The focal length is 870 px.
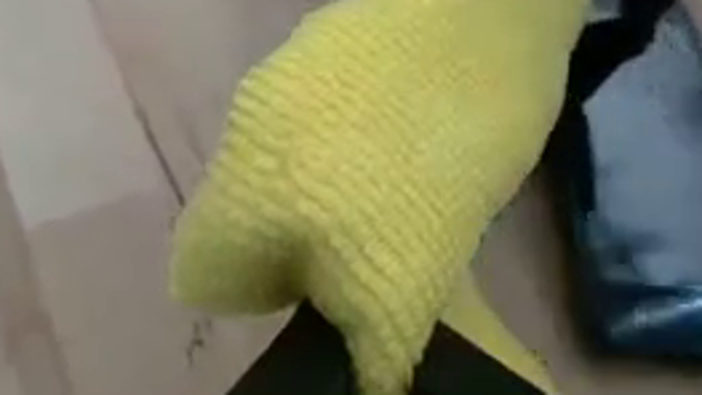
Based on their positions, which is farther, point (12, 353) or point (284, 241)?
point (12, 353)

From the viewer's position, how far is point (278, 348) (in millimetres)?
86

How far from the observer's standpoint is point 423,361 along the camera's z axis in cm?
8.5

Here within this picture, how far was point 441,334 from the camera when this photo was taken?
0.09 metres

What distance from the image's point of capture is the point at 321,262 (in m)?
0.09

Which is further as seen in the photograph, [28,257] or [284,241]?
[28,257]

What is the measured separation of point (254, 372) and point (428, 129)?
4.0cm

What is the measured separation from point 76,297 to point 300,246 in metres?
0.16

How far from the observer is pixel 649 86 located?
0.31 meters

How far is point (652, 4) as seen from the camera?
11.01 inches

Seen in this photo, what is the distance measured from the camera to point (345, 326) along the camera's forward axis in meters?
0.09

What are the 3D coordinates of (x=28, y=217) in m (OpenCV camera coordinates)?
(-0.095, 0.006, 0.247)

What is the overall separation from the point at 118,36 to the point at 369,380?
0.23 metres

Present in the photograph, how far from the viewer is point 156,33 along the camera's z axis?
294 mm

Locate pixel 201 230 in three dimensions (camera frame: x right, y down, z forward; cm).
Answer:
(-1.8, 0.4, 10.1)

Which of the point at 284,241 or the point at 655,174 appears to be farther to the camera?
the point at 655,174

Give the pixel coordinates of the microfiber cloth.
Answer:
(399, 150)

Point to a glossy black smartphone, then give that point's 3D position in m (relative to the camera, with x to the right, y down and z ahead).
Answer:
[671, 225], at (0.100, 0.009, 0.280)

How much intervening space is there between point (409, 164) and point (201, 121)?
0.19m
